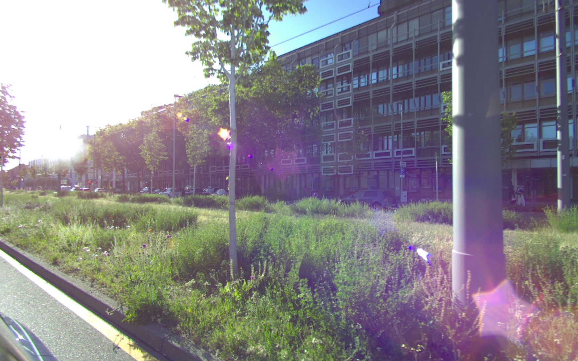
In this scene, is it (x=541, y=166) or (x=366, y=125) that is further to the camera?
(x=366, y=125)

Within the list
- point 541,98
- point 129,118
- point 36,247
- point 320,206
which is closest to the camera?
point 36,247

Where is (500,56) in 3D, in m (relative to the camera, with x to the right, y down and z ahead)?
(1.60, -0.91, 2.47)

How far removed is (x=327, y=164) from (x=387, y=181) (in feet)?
26.2

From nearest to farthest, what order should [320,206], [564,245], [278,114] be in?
[564,245] < [320,206] < [278,114]

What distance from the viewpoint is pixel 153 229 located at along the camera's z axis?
9.25m

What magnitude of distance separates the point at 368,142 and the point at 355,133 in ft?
24.1

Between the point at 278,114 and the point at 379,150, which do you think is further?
the point at 278,114

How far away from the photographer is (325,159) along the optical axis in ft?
141

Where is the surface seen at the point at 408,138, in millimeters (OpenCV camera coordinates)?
(13075, -4390, 35682)

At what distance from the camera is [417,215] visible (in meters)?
12.3

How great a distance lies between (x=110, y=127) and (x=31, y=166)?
16.4m

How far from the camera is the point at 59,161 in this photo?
4657 cm

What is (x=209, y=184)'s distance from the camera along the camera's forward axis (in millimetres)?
66900

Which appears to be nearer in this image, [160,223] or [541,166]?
[160,223]

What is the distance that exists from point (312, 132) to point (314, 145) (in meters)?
5.44

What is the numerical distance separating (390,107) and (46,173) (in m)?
58.0

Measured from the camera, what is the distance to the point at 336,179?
44.9 meters

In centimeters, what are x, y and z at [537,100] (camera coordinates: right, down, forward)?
(2208, -693, 2897)

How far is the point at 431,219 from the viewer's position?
1215 cm

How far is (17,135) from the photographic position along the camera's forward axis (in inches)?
645

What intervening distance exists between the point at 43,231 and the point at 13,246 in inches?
81.8

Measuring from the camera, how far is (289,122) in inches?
1687
